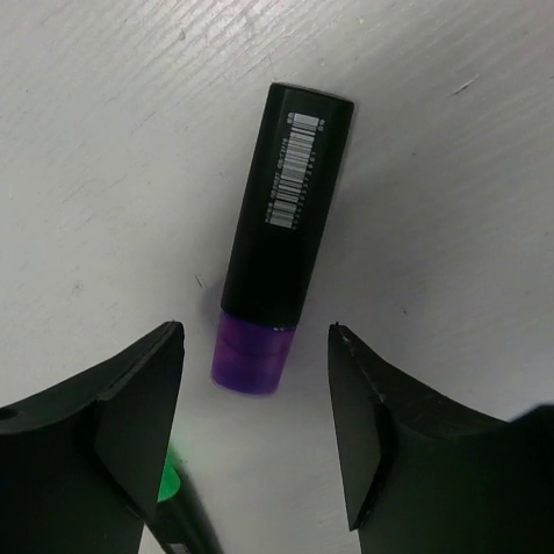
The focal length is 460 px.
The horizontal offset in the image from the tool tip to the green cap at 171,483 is 0.039 meters to the left.
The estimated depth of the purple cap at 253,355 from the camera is 0.158 meters.
